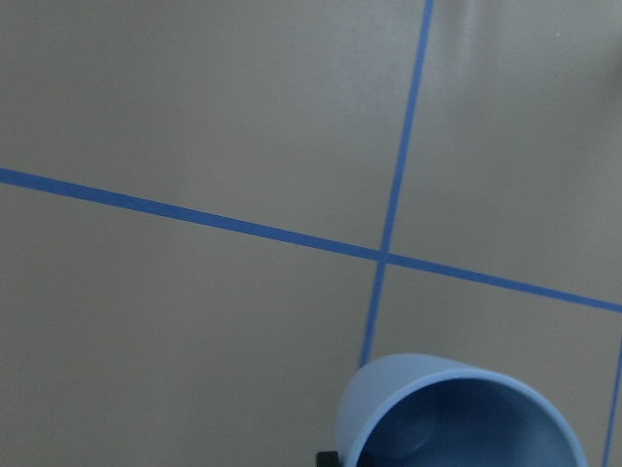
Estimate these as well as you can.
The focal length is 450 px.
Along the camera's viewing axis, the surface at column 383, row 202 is 43.7 cm out.
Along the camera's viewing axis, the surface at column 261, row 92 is 38.4 cm out.
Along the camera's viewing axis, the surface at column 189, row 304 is 36.1 cm out.
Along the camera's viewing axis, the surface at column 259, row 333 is 38.6 cm out.
